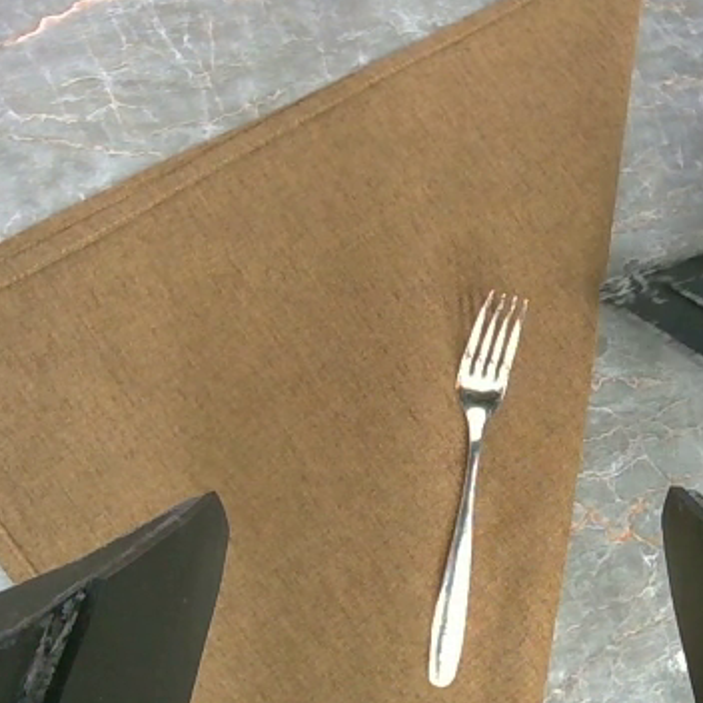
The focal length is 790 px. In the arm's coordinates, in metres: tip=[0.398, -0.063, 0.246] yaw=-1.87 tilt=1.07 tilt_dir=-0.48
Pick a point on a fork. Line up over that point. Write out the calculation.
Fork: pixel (494, 338)
Going straight down, the gripper lands at: (299, 527)
Offset right in the image ≈ 0.098 m
Offset up in the image ≈ 0.097 m
Image right, in the arm's axes = (cos(yaw), sin(yaw)) = (cos(-1.87), sin(-1.87)) = (-0.295, -0.956)
Image up, in the arm's axes = (-sin(yaw), cos(yaw)) = (0.956, -0.295)
Move = offset right × image right + offset up × image up = 0.098 × (-0.295, -0.956) + 0.097 × (0.956, -0.295) = (0.064, -0.122) m
Target = tip + move = (0.398, -0.063) + (0.064, -0.122) = (0.462, -0.185) m
Distance to move = √(0.064² + (-0.122)²) = 0.138 m
Lined up before the move (within 0.02 m)? 0.138 ≥ 0.02, so no
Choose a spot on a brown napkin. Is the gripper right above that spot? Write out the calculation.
Brown napkin: pixel (242, 324)
Going straight down, the gripper lands at: (299, 527)
Offset right in the image ≈ -0.029 m
Offset up in the image ≈ 0.095 m
Image right, in the arm's axes = (cos(yaw), sin(yaw)) = (cos(-1.87), sin(-1.87)) = (-0.295, -0.956)
Image up, in the arm's axes = (-sin(yaw), cos(yaw)) = (0.956, -0.295)
Move = offset right × image right + offset up × image up = -0.029 × (-0.295, -0.956) + 0.095 × (0.956, -0.295) = (0.099, 0.000) m
Target = tip + move = (0.398, -0.063) + (0.099, 0.000) = (0.497, -0.063) m
Distance to move = √(0.099² + 0.000²) = 0.099 m
Lined up (within 0.02 m)? 0.099 ≥ 0.02, so no
